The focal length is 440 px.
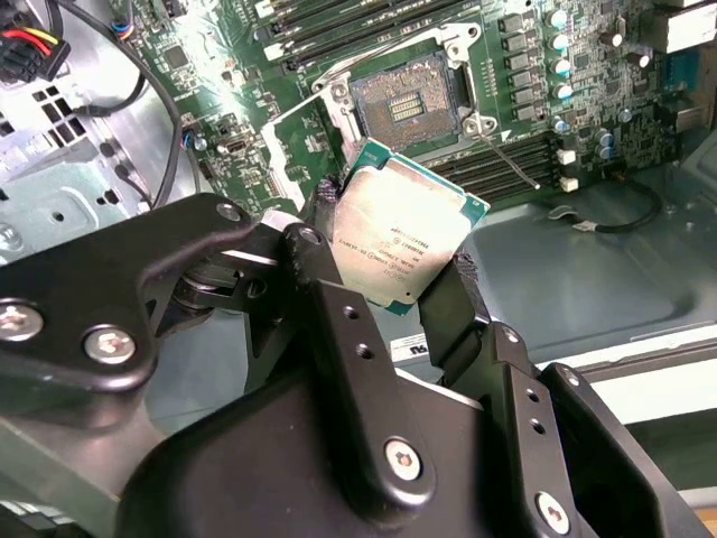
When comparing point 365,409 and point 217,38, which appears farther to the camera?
point 217,38

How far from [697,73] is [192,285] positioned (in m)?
0.29

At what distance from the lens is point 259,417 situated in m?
0.07

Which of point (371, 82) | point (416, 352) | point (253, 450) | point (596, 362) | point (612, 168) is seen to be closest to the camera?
point (253, 450)

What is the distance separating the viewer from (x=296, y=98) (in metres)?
0.27

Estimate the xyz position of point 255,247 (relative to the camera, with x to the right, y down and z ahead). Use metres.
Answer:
(-0.026, -0.005, 0.113)

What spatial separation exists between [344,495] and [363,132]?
251mm

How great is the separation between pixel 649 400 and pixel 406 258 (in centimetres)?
13.9

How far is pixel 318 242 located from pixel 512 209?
9.20 inches

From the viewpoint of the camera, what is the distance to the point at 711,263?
219mm

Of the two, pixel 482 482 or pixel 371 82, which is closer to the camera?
pixel 482 482

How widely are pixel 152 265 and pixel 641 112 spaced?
305 mm

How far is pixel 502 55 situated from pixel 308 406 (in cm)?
25.4

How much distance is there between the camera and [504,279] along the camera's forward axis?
26.5 centimetres

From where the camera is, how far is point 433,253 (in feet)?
0.49

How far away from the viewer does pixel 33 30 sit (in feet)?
0.72

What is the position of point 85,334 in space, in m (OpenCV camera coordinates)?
(-0.039, 0.010, 0.062)

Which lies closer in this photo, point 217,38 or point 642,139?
point 217,38

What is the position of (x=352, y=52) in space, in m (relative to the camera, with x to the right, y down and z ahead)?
(-0.003, -0.125, 0.257)

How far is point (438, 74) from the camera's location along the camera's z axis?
0.26m

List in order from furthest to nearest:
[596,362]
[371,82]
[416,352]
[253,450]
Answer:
[371,82] > [416,352] > [596,362] > [253,450]

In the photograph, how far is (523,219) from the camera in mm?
307

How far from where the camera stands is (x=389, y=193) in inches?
5.55
